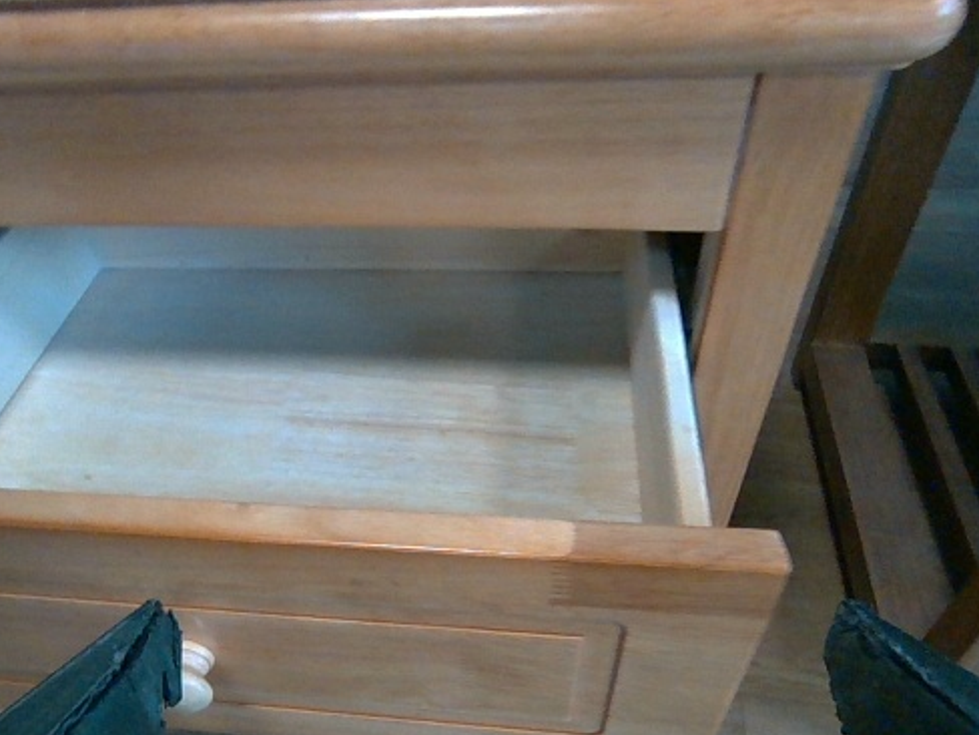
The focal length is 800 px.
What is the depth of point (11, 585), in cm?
26.8
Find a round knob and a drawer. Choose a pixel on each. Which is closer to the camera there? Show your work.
Round knob: at (197, 657), depth ≈ 27.7 cm
Drawer: at (398, 462), depth ≈ 39.0 cm
Comparison: 27.7 < 39.0
Closer to the camera: round knob
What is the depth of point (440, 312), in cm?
46.4
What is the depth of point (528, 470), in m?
0.380
